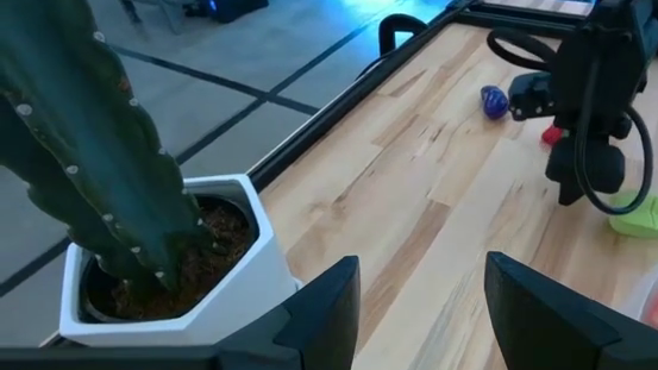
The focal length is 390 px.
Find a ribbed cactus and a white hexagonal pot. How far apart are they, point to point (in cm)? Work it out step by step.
Ribbed cactus: pixel (99, 170), depth: about 18.2 cm
White hexagonal pot: pixel (257, 283), depth: about 26.1 cm
Difference across the image: about 8.6 cm
Depth difference = 26.1 - 18.2 = 7.9 cm
Distance = sqrt(difference across the image^2 + depth difference^2) = sqrt(8.6^2 + 7.9^2) = 11.7 cm
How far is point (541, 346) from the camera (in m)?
0.074
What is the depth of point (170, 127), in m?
2.193
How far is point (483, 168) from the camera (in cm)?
49.6
